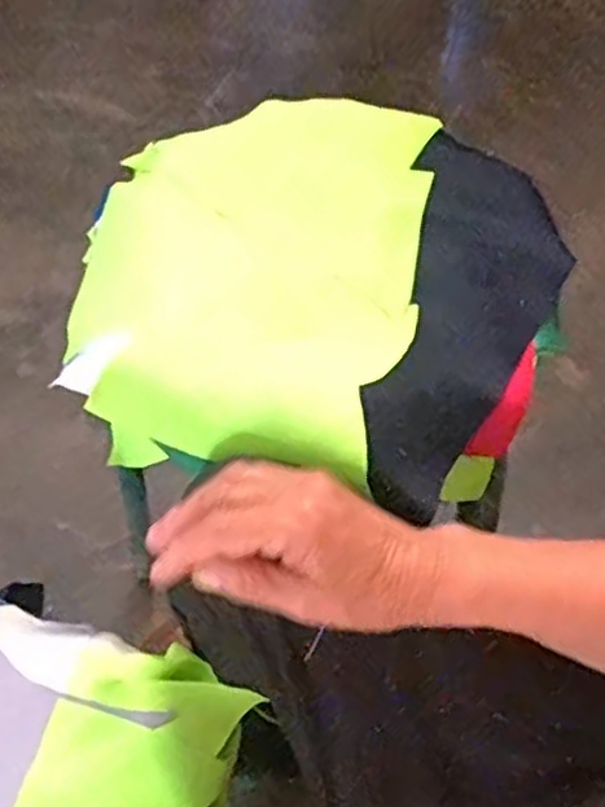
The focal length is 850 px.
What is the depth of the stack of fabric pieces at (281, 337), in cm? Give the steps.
Endpoints: (85, 252), (547, 340)
Physical size ≈ 33.1 cm
Size in the image = √((547 - 85)² + (340 - 252)²) = 470 px
Distance from the camera = focal length · physical size / size in the image = 850 · 33.1 / 470 = 59.9 cm
